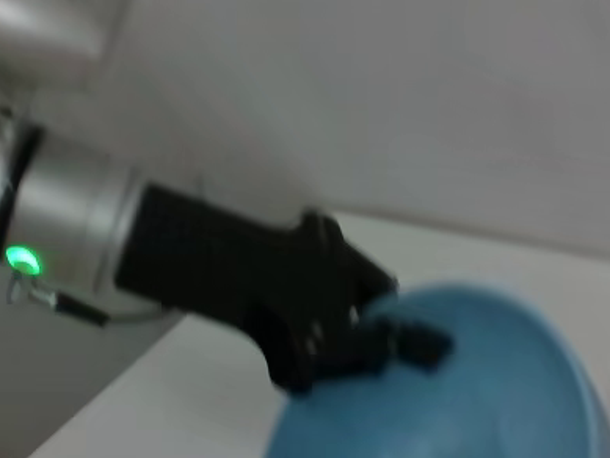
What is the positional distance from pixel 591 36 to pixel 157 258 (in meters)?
0.241

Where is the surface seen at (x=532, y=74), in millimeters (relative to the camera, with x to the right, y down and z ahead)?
(121, -83, 519)

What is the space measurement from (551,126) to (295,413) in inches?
8.86

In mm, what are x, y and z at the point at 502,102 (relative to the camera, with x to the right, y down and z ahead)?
(112, -72, 553)

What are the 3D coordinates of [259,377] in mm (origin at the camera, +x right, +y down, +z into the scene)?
(-32, 105, 670)

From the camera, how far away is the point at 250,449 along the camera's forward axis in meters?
0.609

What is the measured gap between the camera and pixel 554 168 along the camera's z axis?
1.863 ft

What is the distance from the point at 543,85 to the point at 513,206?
4.72 inches

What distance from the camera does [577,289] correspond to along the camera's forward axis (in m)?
0.586

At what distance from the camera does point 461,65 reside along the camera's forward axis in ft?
1.800

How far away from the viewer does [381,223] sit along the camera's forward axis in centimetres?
75.7

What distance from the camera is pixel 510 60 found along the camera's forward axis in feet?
1.710

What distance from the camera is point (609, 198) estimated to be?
55.5 cm

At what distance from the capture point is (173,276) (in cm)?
39.3

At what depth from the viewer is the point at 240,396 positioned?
656 millimetres
